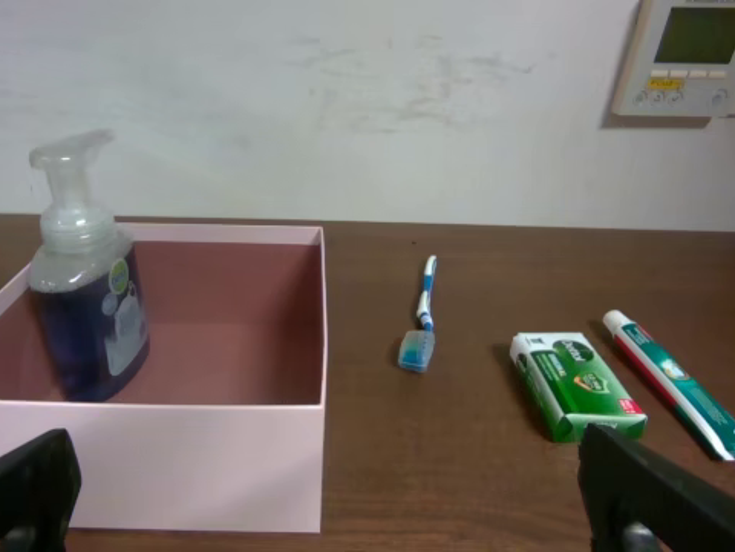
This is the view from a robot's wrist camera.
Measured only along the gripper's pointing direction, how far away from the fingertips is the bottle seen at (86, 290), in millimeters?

194

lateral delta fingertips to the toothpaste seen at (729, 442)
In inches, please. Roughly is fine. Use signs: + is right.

+10

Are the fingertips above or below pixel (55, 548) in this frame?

above

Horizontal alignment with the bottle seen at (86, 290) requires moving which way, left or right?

left

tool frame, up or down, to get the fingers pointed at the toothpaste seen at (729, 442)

down

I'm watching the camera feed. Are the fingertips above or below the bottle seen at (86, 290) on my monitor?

below

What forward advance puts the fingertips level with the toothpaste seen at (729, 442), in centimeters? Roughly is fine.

17

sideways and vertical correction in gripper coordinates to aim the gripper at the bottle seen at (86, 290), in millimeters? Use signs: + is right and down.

[-139, +62]

